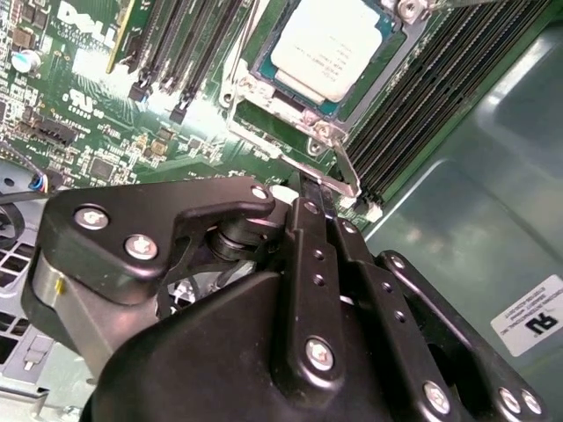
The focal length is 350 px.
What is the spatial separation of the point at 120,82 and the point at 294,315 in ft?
0.517

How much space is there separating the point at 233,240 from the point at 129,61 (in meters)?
0.105

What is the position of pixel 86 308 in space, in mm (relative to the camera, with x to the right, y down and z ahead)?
(-38, 20, 68)

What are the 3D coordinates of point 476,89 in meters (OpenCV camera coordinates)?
(0.106, -0.064, 0.186)

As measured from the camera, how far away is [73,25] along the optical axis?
15.9 centimetres

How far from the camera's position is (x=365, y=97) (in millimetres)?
185

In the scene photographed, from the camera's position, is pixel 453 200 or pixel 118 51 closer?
pixel 118 51

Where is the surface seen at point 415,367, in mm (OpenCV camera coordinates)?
(28, 33, 72)

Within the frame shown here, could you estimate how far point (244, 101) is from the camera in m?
0.184

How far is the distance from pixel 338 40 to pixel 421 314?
0.413ft

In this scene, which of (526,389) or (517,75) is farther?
(517,75)

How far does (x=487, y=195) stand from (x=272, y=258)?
11.5cm

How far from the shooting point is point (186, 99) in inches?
7.00

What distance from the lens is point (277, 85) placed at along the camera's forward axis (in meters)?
0.175

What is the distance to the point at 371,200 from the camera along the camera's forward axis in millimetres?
210

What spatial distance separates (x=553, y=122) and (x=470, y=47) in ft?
0.179

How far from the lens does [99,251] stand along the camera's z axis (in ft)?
0.221

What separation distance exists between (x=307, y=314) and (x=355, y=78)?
0.446 ft

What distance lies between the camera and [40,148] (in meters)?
0.191

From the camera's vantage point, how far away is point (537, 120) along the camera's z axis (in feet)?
0.525

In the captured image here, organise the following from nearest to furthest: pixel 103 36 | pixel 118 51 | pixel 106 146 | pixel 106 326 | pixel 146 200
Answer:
pixel 106 326
pixel 146 200
pixel 118 51
pixel 103 36
pixel 106 146

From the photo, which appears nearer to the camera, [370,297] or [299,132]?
[370,297]

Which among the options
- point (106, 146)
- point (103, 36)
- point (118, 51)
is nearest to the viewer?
point (118, 51)
